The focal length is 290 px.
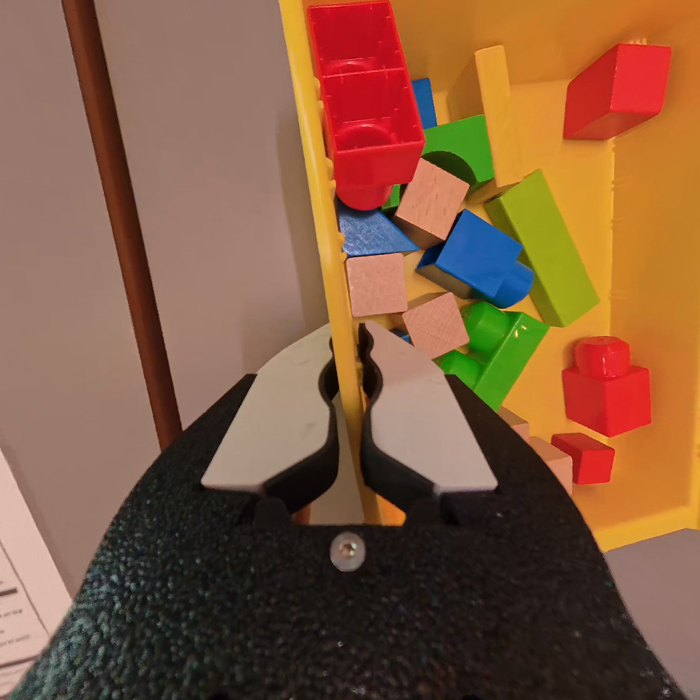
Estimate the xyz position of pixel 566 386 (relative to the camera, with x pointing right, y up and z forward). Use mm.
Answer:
(152, -26, 206)

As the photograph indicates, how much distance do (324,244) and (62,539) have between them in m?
0.259

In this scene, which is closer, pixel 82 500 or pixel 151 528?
pixel 151 528

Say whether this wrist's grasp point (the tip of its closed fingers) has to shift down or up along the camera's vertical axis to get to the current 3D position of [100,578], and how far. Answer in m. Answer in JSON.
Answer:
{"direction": "down", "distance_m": 0.049}

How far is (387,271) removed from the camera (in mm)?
149

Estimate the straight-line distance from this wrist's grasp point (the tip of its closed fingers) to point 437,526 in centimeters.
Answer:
10.1

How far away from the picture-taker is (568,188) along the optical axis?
184 mm

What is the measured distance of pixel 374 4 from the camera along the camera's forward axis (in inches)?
4.19

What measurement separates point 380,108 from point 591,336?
0.654 ft

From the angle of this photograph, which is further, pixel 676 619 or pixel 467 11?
pixel 676 619

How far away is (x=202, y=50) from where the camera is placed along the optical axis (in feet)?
0.504

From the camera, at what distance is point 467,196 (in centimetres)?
17.1

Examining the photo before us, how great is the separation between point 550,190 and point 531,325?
0.302ft

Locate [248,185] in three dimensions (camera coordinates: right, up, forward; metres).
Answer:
(-0.058, 0.094, 0.168)

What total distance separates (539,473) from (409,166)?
0.110 m

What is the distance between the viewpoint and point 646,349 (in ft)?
0.612

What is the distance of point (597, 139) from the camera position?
17.9 cm

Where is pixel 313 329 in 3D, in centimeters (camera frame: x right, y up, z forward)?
(-2.3, 1.3, 18.7)

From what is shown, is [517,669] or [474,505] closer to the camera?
[517,669]

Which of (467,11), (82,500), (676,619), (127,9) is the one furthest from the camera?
(676,619)

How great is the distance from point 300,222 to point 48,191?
0.431 feet

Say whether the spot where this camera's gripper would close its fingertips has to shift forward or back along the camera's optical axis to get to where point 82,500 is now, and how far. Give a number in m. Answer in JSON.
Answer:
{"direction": "forward", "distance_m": 0.046}

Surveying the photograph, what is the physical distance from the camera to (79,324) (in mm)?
169

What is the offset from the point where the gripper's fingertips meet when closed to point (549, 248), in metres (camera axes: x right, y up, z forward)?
(0.117, 0.048, 0.029)

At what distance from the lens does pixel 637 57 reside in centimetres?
14.6

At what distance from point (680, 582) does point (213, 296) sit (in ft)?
1.503

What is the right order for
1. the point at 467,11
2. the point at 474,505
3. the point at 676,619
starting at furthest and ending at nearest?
the point at 676,619
the point at 467,11
the point at 474,505
